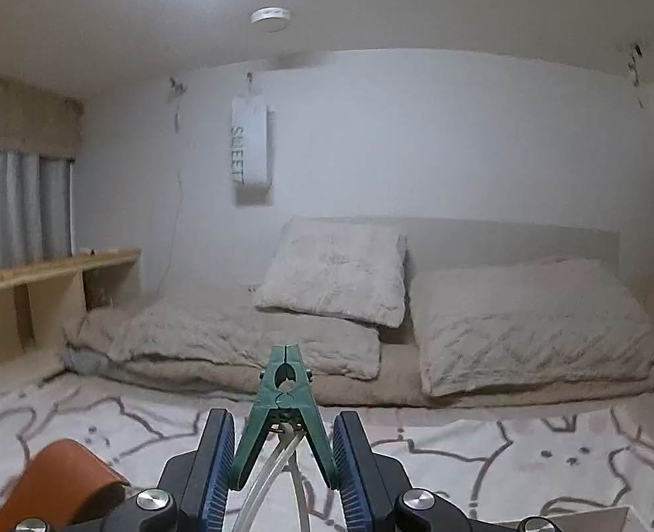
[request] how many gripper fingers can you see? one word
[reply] Two
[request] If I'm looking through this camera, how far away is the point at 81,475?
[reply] 107 mm
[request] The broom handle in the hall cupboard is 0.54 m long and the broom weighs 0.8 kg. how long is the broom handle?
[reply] 0.54 m
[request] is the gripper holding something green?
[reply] Yes, it's holding a green spring clamp.
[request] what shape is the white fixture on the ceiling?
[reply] Round, like a disc
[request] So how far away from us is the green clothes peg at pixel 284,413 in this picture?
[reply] 113 mm
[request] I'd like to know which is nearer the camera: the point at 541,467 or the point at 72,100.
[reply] the point at 541,467
